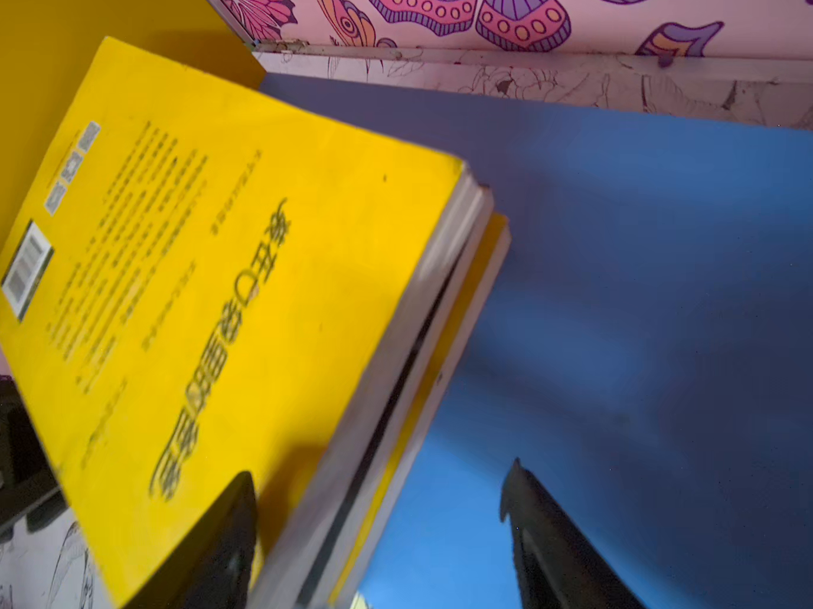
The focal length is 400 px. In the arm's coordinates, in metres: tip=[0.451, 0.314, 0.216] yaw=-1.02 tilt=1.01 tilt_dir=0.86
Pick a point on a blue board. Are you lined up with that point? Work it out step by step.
Blue board: pixel (709, 366)
Where the gripper would land if lowered vertically: (456, 495)
Gap right in the picture ≈ 0.083 m
Gap up in the picture ≈ 0.034 m
Picture right, in the arm's axes = (cos(yaw), sin(yaw)) = (cos(-1.02), sin(-1.02)) = (0.523, -0.852)
Picture up, in the arm's axes = (-sin(yaw), cos(yaw)) = (0.852, 0.523)
Move = gap right × picture right + gap up × picture up = 0.083 × (0.523, -0.852) + 0.034 × (0.852, 0.523) = (0.072, -0.053) m
New position = tip + move = (0.451, 0.314) + (0.072, -0.053) = (0.523, 0.261) m
Length of the move = √(0.072² + (-0.053)²) = 0.089 m
Lined up (within 0.02 m)? 0.089 ≥ 0.02, so no
